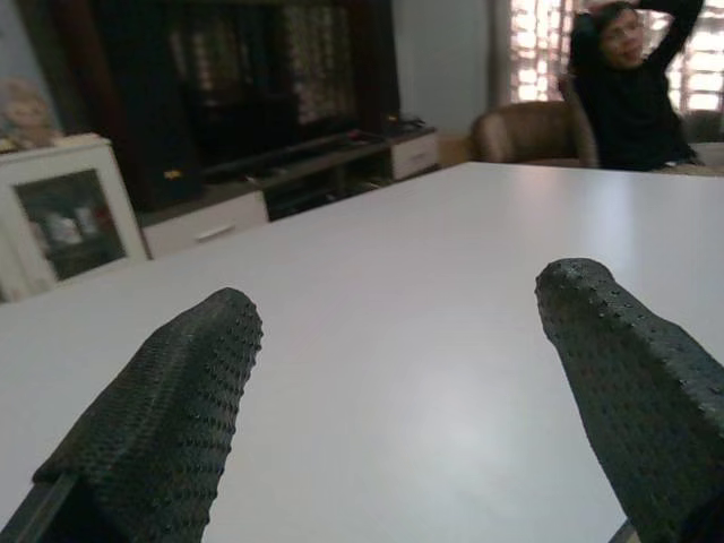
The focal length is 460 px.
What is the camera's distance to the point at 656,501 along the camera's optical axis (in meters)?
0.065

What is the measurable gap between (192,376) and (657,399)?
2.66 inches

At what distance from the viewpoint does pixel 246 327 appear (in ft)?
0.309

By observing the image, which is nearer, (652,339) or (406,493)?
(652,339)

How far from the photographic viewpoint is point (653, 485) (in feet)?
0.214

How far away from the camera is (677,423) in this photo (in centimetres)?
6.1

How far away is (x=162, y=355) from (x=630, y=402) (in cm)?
7.2

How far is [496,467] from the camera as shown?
0.849ft

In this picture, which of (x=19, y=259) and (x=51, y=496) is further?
(x=19, y=259)

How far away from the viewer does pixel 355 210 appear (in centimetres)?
84.4

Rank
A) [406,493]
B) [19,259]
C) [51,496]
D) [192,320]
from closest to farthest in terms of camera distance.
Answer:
[51,496]
[192,320]
[406,493]
[19,259]

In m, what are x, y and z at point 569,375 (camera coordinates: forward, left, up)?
(0.092, -0.041, -0.021)

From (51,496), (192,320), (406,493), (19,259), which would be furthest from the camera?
(19,259)

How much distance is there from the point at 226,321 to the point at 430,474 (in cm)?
21.5

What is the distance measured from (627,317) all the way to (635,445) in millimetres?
20

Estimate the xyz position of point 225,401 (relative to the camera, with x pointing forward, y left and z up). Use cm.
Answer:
(8.1, 2.5, -2.3)

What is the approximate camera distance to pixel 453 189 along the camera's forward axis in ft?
2.904

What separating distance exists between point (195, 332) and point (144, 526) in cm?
2.9

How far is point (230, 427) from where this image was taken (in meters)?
0.083

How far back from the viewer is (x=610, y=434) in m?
0.076

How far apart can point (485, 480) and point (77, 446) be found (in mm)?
238

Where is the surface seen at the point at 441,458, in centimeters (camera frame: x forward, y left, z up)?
(27.1, -4.4, -11.1)
